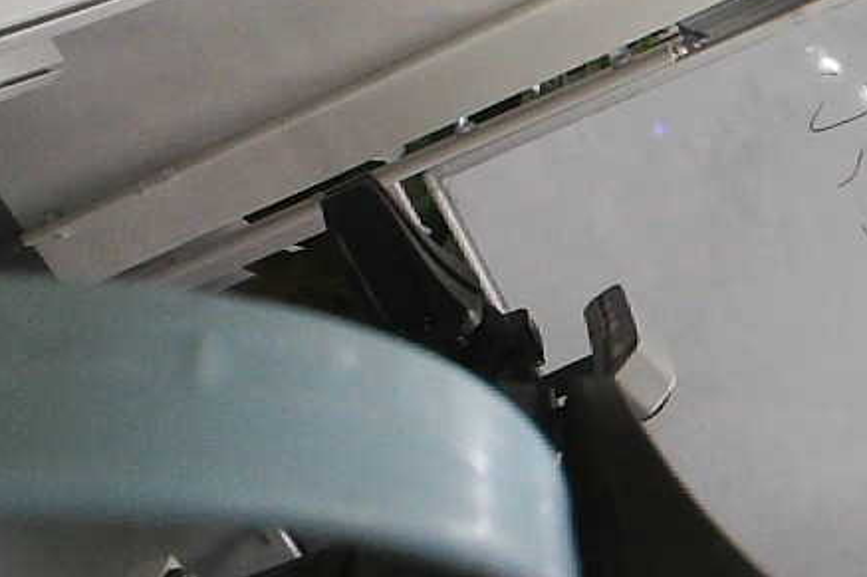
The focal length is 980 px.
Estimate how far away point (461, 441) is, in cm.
8.9
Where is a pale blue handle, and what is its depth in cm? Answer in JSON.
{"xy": [110, 401], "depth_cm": 5.8}
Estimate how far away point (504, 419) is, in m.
0.100
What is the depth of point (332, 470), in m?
0.063
